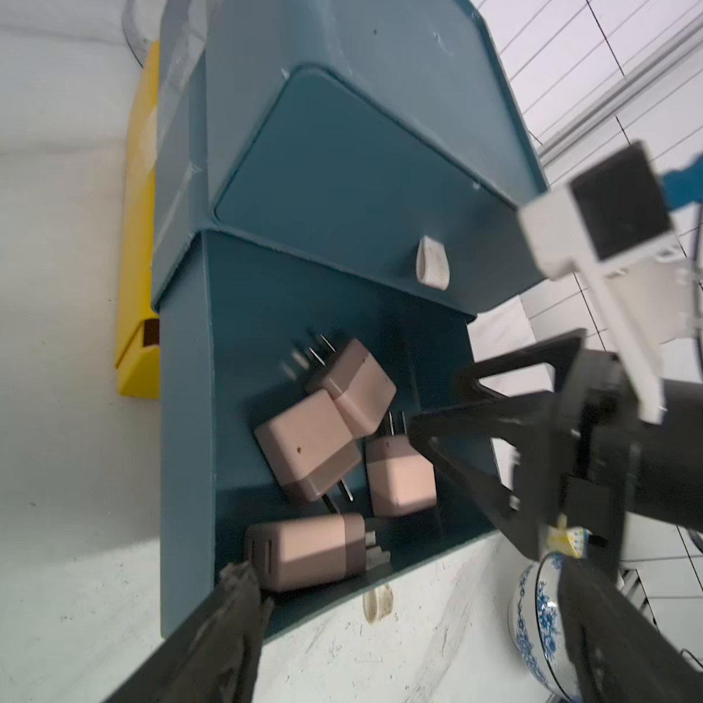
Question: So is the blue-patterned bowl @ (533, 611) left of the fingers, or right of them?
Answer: right

